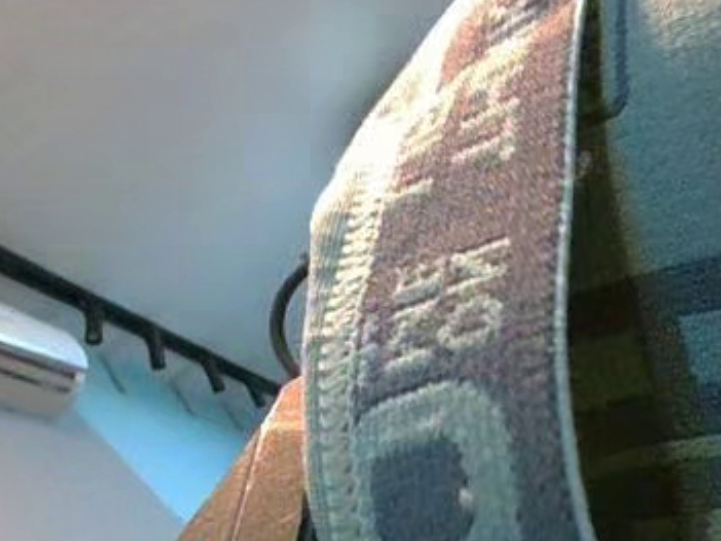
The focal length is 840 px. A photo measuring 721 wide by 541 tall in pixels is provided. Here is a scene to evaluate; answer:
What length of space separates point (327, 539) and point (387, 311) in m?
0.02

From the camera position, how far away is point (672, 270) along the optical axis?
0.221 feet

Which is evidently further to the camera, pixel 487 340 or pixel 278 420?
pixel 278 420

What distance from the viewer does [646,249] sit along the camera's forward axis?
0.223 feet

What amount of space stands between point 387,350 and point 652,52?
35 millimetres

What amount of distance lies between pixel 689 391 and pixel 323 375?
0.100 feet

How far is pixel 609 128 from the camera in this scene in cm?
7.1

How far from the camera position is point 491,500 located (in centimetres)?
6.0

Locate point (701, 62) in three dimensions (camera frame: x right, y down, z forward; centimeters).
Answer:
(2.9, -1.8, 6.8)

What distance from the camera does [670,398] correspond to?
0.218 feet

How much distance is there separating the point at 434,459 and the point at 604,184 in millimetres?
28

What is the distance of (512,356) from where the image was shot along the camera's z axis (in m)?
0.06

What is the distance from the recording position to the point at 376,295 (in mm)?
71

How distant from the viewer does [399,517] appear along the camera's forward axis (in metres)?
0.06

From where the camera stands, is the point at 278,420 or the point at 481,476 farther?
the point at 278,420

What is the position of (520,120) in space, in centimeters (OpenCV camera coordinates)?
(1.4, -1.3, 7.1)
